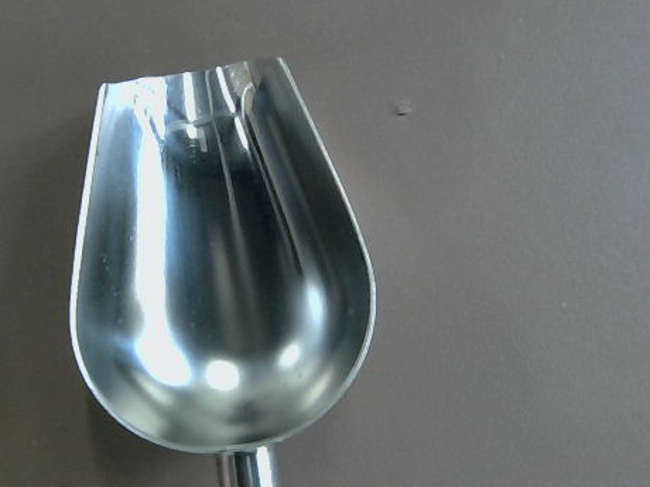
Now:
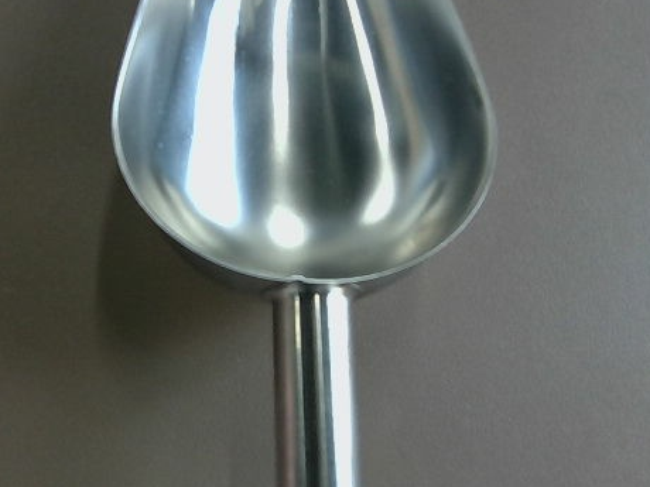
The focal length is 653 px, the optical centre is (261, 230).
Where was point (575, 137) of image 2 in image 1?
[483, 236]
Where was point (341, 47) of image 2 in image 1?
[268, 203]
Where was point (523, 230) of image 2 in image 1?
[446, 327]
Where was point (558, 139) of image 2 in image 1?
[468, 240]
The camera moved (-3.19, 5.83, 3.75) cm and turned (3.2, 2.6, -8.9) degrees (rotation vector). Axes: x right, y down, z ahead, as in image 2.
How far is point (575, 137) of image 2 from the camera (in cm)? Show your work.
In image 1: (483, 236)
Lens distortion: small
With the camera's turn undone = (483, 236) rotated by (-3.2, -2.6, 8.9) degrees = (445, 304)
Parallax in y = 304 - 137 = 167 px
Pixels from centre = 304 - 230 = 74 px
Depth = (focal length · move down - pixels from centre · move ahead) / parallax = (653 · 5.83 - 74 · 3.75) / 167 = (3806.99 - 277.5) / 167 = 3529.49 / 167 = 21.1 cm
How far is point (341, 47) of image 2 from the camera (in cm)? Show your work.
In image 1: (268, 203)
Lens distortion: small
With the camera's turn undone = (268, 203) rotated by (-3.2, -2.6, 8.9) degrees = (240, 238)
Parallax in y = 238 - 47 = 191 px
Pixels from centre = 238 - 230 = 8 px
Depth = (focal length · move down - pixels from centre · move ahead) / parallax = (653 · 5.83 - 8 · 3.75) / 191 = (3806.99 - 30) / 191 = 3776.99 / 191 = 19.8 cm
